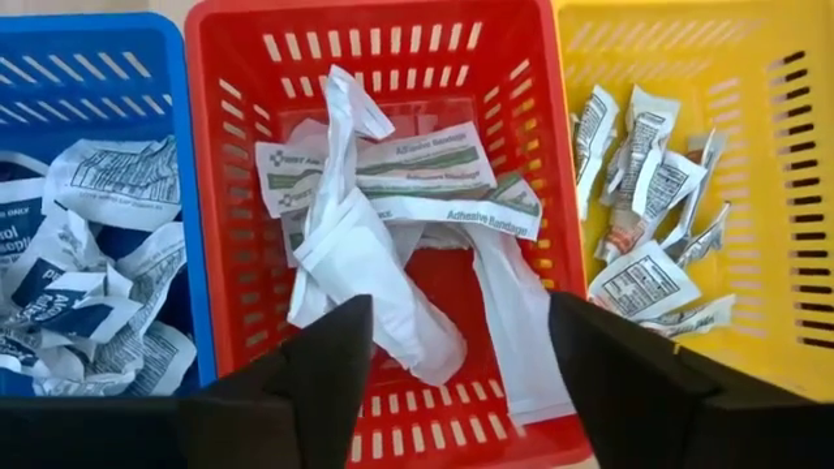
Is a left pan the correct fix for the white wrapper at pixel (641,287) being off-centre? no
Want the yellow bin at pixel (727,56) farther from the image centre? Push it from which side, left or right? left
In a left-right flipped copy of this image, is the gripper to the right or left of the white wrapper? right
